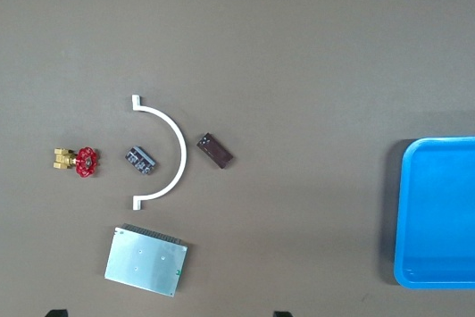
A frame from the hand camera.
Q1. 13 inches of clearance, enough for the silver box at (146,258)?
A1. Yep

